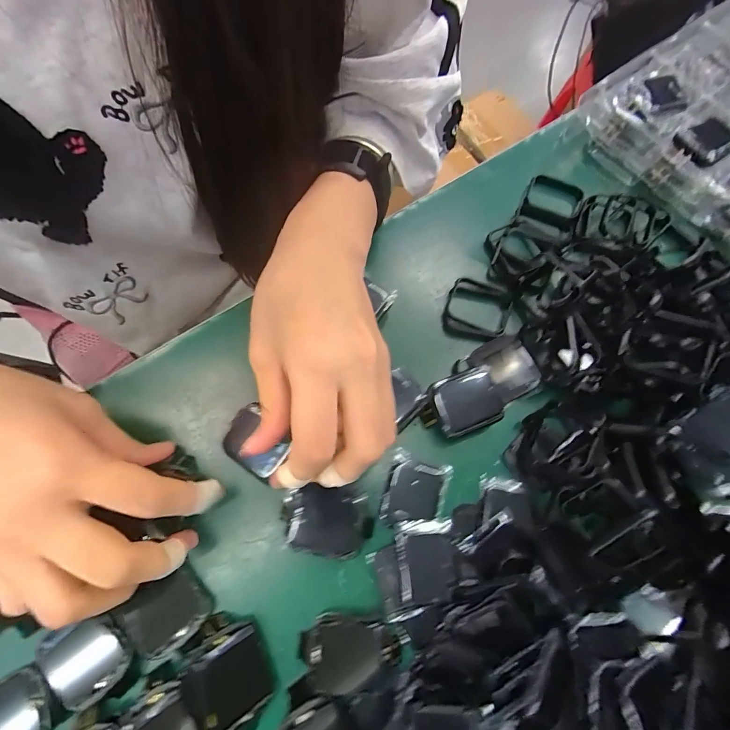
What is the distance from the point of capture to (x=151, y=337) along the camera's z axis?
0.308 meters

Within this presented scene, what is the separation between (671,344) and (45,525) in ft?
1.016

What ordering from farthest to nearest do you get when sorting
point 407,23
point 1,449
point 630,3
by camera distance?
point 630,3 → point 407,23 → point 1,449

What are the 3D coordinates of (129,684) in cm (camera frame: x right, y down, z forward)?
(-12.0, 16.3, 19.0)

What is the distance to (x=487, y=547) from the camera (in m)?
0.210

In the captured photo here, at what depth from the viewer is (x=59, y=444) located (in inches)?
5.98

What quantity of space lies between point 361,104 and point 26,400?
0.264 metres

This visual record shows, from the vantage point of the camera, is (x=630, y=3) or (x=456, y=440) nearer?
(x=456, y=440)

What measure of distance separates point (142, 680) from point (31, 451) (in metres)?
0.137

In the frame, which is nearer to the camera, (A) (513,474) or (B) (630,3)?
(A) (513,474)

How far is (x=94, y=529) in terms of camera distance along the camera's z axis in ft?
0.516

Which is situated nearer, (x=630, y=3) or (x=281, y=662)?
(x=281, y=662)

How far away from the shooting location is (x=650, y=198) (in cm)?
29.5

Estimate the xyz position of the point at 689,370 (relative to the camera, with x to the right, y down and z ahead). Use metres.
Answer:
(0.182, 0.003, 0.209)

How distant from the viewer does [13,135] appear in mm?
160

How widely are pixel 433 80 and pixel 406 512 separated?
0.906 feet

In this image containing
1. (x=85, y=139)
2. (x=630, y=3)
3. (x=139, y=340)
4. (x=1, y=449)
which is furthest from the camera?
(x=630, y=3)

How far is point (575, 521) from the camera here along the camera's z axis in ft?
0.709

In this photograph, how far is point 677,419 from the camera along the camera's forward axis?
0.200 metres

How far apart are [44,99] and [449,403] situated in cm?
24.6

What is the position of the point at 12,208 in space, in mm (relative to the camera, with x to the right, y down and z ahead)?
(-178, -79, 187)

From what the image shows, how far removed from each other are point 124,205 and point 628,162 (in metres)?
0.376

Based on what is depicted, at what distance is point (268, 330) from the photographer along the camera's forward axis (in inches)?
6.98
